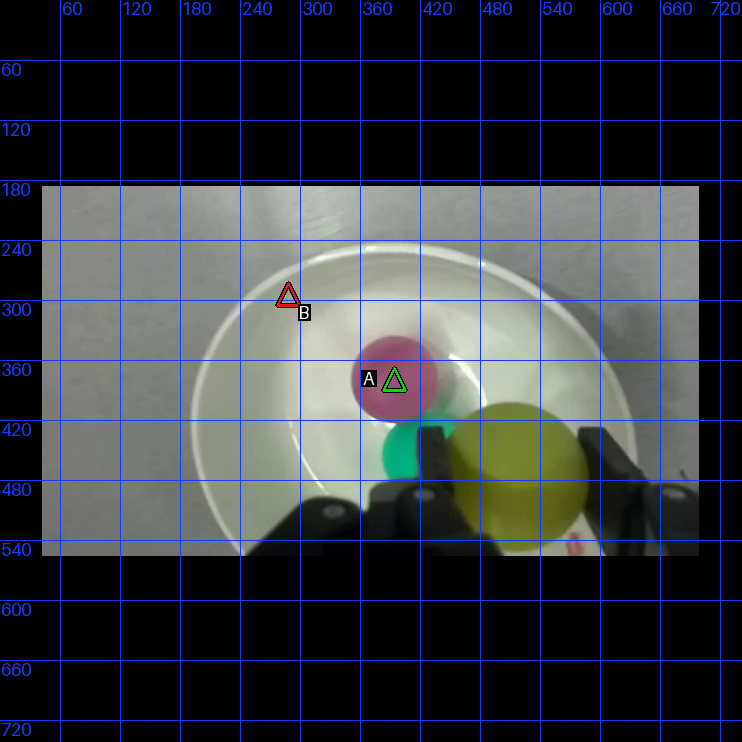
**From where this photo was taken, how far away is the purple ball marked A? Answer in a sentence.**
From where the picture was taken, the purple ball marked A is about 275 millimeters away.

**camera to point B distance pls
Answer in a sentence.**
The picture puts point B at a depth of 248 millimeters.

